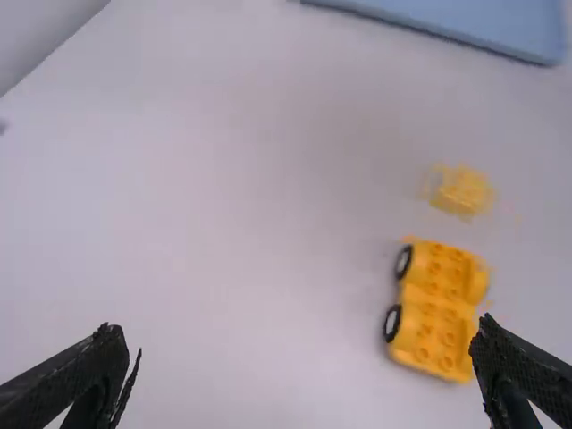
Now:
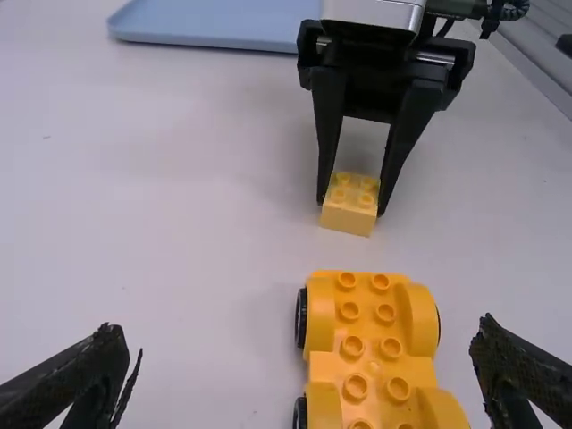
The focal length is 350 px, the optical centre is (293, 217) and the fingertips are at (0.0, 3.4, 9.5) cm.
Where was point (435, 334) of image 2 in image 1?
[482, 294]
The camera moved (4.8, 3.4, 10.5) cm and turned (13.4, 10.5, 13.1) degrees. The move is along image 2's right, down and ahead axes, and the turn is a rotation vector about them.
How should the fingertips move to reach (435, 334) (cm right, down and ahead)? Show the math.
Same point in image 1: (482, 294)
Lens distortion: small
With the camera's turn undone = (482, 294) rotated by (-13.4, -10.5, -13.1) degrees = (436, 336)
Parallax in y = 336 − 334 = 2 px, too small to triangulate
Depth by eye ≈ 14.5 cm
Right of the camera = (x − centre x) × depth ÷ focal length = (435 − 293) × 14.5 ÷ 350 = 5.9 cm
Down from the camera = (y − centre y) × depth ÷ focal length = (334 − 217) × 14.5 ÷ 350 = 4.8 cm
From the fingertips = (right, down, depth) − fingertips = (5.9, 4.8, 14.5) − (0.0, 3.4, 9.5) = (5.9, 1.4, 5.0) cm
Would closing now pinch that exact spot? no
